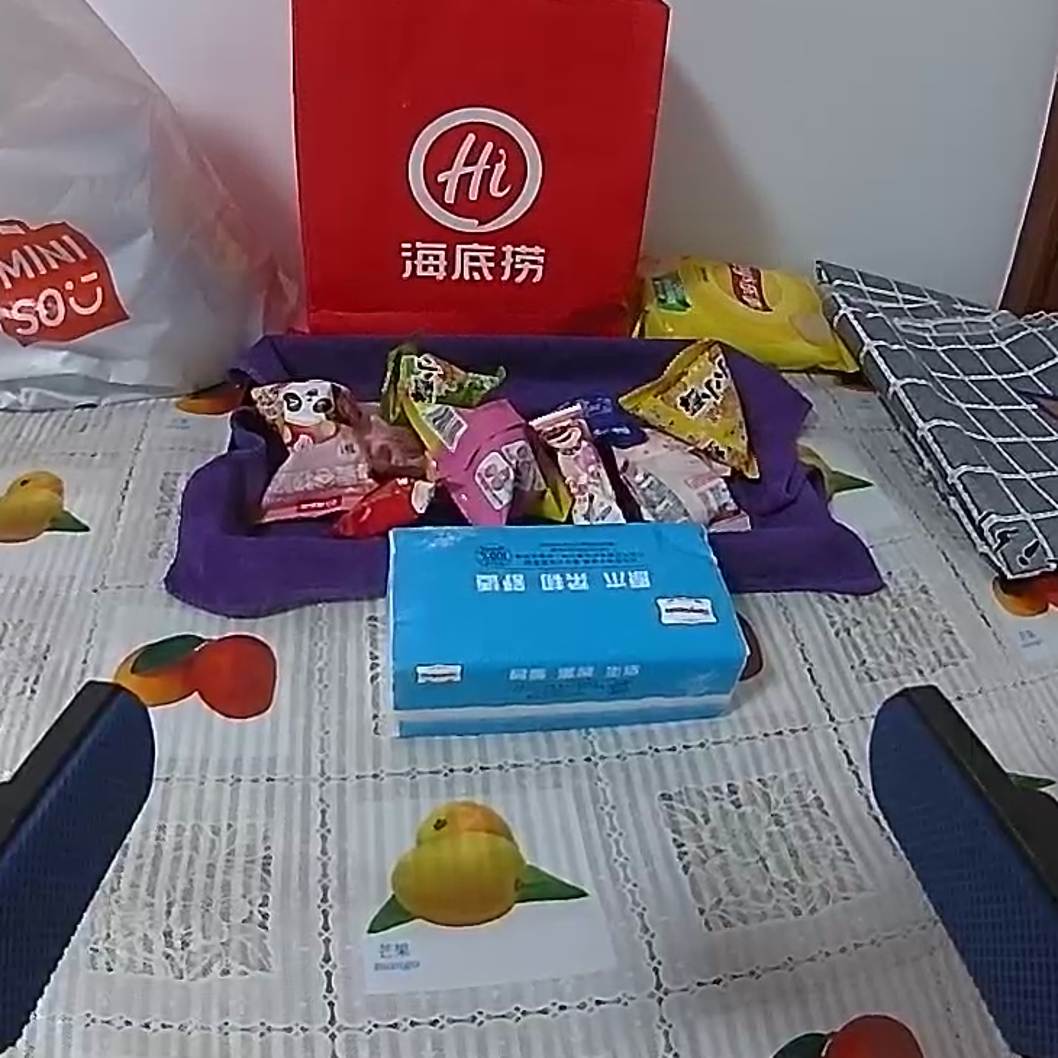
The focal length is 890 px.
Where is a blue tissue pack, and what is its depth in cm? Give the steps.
Pixel: (513, 628)
Edges: (392, 633), (737, 618)
Apparent size = sqrt((737 - 392)^2 + (633 - 618)^2) = 345 px
Physical size ≈ 15.2 cm
Depth = focal length * physical size / apparent size = 890 * 15.2 / 345 = 39.2 cm
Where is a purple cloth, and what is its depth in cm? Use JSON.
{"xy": [239, 570], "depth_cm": 43.0}
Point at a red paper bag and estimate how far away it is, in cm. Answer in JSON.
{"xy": [473, 118], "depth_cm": 52.6}
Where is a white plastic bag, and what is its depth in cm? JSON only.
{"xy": [47, 216], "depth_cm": 46.9}
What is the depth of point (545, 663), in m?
0.36
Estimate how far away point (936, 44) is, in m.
0.66
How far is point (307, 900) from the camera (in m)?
0.32
